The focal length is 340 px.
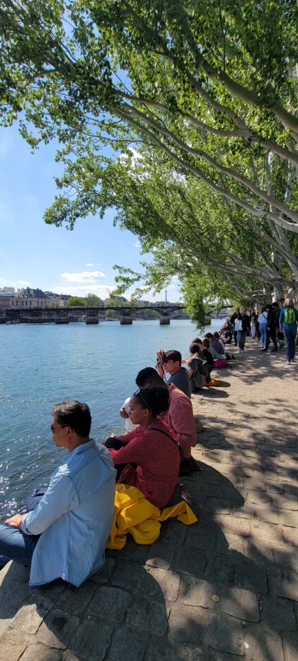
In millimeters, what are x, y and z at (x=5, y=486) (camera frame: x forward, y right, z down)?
(6101, -2588, 2812)

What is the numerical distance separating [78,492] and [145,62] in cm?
850

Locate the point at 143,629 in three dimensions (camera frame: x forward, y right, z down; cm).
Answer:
(207, -3, 182)

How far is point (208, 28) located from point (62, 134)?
171 inches

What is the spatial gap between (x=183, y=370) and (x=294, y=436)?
6.84ft

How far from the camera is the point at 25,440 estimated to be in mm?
8472

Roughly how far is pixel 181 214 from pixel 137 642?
1701 cm

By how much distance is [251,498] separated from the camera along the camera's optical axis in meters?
3.55

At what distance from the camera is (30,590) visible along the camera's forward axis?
2.36m

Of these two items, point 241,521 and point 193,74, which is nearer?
point 241,521

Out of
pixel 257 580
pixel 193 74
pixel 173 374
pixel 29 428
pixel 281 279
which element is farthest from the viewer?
pixel 281 279

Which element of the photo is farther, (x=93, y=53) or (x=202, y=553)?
(x=93, y=53)

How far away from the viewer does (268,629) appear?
2063mm

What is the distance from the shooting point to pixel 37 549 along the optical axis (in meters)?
2.31

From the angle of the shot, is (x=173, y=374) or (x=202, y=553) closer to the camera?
(x=202, y=553)

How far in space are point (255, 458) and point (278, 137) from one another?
704 centimetres

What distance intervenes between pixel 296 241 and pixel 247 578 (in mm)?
18718

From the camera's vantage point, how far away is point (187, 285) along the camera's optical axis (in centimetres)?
2816

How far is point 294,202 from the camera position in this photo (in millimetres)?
16496

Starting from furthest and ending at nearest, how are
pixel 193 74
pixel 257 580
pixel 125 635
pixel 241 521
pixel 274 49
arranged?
1. pixel 193 74
2. pixel 274 49
3. pixel 241 521
4. pixel 257 580
5. pixel 125 635

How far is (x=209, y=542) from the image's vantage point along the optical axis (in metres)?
2.85

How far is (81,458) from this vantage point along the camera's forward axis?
7.50 ft

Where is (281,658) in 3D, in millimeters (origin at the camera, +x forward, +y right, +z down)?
(1896, 736, 1823)
